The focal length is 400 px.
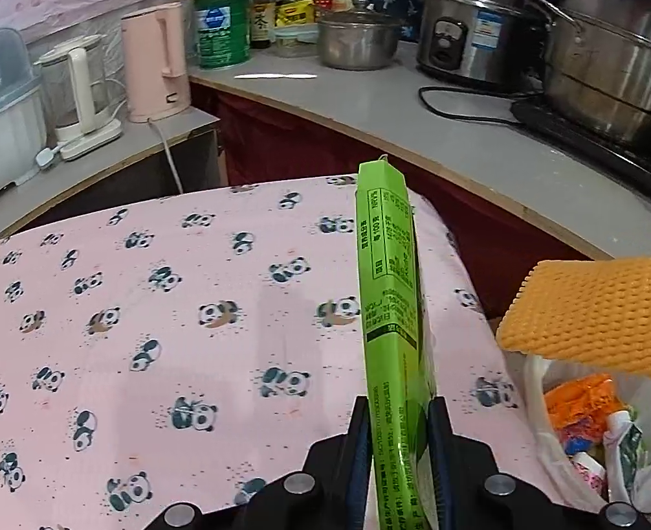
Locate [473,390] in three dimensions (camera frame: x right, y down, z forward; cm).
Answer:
(10.3, 8.8, 25.7)

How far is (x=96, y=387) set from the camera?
0.899 ft

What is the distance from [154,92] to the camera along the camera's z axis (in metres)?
0.726

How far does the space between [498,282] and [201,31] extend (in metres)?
0.814

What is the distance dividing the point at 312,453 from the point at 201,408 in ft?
0.647

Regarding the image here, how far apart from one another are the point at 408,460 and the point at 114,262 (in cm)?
38.8

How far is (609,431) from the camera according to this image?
308 mm

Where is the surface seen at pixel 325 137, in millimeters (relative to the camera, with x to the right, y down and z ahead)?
(-6, -205, 620)

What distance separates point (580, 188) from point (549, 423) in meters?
0.347

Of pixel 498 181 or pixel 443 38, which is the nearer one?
pixel 498 181

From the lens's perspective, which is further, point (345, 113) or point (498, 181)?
point (345, 113)

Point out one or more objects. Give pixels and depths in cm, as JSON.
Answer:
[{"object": "panda tablecloth", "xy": [75, 337], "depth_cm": 31.3}, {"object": "green carton", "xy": [395, 337], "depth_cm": 11.1}]

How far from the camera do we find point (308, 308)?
32.9 cm

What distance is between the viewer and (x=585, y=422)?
0.323 metres

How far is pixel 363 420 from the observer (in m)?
0.104

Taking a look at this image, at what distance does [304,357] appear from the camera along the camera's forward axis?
293 mm

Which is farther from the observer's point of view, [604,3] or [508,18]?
[508,18]

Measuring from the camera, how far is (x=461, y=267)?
36.9 cm
